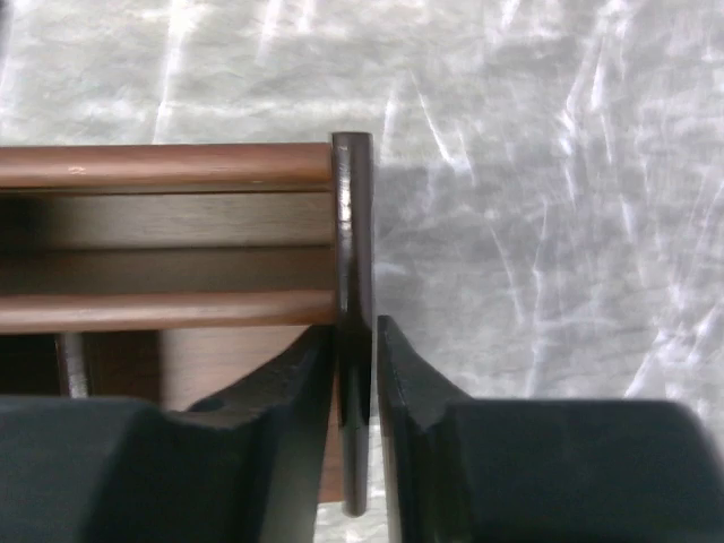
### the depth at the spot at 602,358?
0.256 m.

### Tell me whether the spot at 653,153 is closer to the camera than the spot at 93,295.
No.

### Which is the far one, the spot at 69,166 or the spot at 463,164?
The spot at 463,164.

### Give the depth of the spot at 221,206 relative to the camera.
0.221 m.

